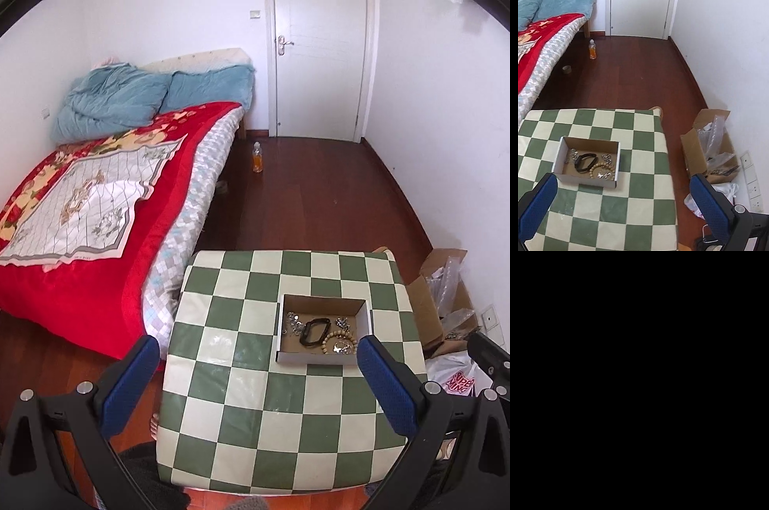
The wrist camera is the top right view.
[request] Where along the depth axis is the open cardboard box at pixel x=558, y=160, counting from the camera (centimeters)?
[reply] I'd estimate 38.7 cm.
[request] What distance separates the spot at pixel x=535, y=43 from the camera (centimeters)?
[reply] Estimated at 79.7 cm.
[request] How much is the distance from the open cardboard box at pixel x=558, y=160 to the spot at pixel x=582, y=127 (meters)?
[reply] They're about 0.168 m apart.
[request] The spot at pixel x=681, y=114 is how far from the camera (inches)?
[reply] Approximately 48.8 in.
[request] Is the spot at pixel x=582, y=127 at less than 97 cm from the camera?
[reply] yep
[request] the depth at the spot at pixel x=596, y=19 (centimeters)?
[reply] Roughly 176.1 cm.
